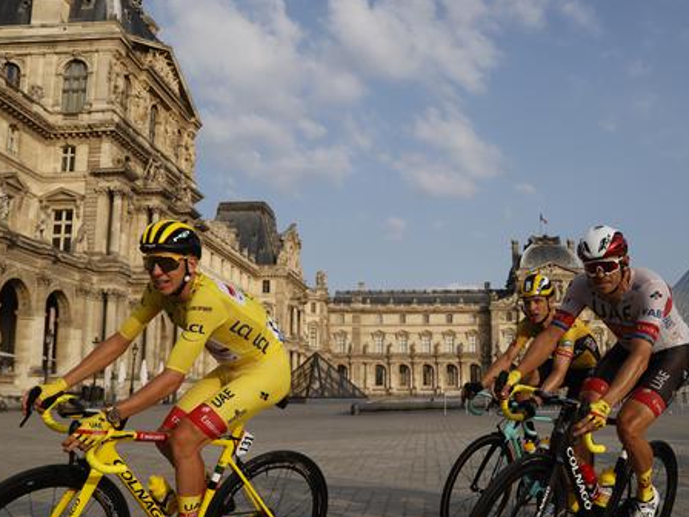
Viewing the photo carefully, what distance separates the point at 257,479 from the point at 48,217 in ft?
128

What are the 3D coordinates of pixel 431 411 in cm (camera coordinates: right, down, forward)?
(410, 719, 3203)

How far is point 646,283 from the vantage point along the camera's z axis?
4124 mm

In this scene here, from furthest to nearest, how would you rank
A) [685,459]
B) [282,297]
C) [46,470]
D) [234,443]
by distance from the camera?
[282,297]
[685,459]
[234,443]
[46,470]

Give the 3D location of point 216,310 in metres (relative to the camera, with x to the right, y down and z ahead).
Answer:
(-0.68, 0.28, 3.76)

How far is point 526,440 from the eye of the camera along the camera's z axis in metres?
4.79

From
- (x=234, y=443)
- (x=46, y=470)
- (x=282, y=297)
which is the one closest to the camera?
(x=46, y=470)

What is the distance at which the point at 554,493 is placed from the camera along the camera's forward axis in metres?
3.50

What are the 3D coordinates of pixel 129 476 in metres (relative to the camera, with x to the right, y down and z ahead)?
(-1.00, 1.02, 3.33)

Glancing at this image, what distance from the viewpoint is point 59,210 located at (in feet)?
131

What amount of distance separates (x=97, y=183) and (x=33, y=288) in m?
8.23

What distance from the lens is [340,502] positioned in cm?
663

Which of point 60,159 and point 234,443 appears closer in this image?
point 234,443

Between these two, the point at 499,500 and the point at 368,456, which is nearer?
the point at 499,500

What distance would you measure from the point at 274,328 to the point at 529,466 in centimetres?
178

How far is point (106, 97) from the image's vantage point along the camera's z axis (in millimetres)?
40129

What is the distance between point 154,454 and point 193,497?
8273 millimetres

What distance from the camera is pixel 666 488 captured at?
14.4 ft

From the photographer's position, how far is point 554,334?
14.6ft

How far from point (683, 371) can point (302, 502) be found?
2.57 metres

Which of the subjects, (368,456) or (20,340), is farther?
(20,340)

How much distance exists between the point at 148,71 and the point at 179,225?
146ft

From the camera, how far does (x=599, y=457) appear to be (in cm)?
994
